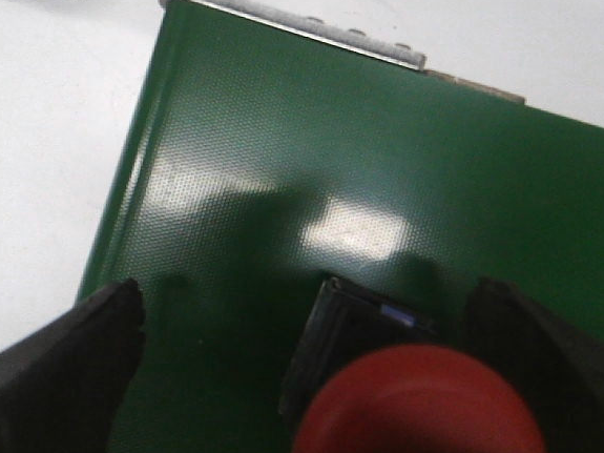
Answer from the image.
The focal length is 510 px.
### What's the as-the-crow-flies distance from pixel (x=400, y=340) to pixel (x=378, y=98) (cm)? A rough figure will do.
7

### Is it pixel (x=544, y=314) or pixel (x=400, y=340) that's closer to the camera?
pixel (x=544, y=314)

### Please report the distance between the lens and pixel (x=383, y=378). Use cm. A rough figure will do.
8

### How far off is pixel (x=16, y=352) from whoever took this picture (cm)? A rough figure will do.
9

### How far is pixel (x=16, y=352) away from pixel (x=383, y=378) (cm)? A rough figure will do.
6

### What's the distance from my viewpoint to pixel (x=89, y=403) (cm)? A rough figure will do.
10

